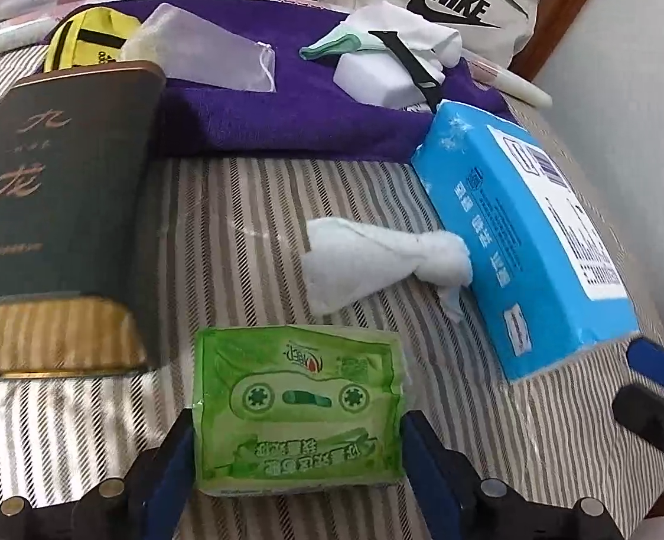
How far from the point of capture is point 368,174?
220 millimetres

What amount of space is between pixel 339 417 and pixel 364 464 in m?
0.017

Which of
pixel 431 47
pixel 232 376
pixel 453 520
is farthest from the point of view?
pixel 431 47

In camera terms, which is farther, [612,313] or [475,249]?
[475,249]

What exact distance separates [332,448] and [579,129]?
71.8 cm

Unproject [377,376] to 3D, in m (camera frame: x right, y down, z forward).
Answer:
(0.016, 0.035, 0.116)

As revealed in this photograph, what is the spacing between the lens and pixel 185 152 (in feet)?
0.572

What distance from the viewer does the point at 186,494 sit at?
0.082m

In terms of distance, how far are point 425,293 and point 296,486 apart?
11.9cm

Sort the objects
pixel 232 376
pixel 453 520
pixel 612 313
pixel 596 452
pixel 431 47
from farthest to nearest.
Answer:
pixel 431 47 > pixel 596 452 > pixel 612 313 > pixel 232 376 > pixel 453 520

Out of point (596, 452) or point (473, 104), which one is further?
point (473, 104)

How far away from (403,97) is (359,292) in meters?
0.169

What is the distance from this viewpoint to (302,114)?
181mm

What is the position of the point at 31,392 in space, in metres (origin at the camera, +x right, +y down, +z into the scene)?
(-0.113, 0.042, 0.096)

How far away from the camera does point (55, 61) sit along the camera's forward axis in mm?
137

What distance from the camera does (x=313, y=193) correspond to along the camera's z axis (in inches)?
7.70

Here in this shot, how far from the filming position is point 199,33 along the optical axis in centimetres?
21.4

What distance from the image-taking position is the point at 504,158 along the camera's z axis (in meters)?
0.173

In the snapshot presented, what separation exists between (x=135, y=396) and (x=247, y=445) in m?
0.050

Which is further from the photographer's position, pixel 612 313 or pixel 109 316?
pixel 612 313

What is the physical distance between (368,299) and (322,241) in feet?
0.112

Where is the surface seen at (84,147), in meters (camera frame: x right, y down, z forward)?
(-0.073, -0.041, 0.087)

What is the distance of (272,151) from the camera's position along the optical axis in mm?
197
